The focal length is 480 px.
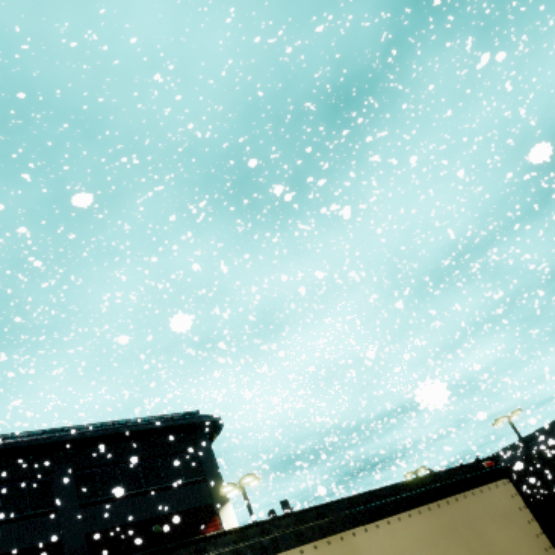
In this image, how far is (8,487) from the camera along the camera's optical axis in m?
20.4

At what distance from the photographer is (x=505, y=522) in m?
4.10

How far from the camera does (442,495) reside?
3.95 m

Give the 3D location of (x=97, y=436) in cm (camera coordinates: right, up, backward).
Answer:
(-919, -810, -2281)

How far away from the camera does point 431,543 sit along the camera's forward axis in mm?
3558

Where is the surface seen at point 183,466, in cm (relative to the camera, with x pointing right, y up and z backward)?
(-533, -1069, -2548)

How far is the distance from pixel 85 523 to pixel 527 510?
2220 centimetres

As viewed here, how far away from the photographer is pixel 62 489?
834 inches

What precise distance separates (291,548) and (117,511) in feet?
74.9

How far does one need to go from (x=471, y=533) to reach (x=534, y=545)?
71 cm

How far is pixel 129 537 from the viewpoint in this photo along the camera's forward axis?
21.3 meters

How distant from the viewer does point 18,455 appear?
2054 cm

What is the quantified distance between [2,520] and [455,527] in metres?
22.5

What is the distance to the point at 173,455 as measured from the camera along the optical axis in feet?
83.6

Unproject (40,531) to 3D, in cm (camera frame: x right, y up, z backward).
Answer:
(-1086, -1158, -1960)

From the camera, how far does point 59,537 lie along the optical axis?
1981cm
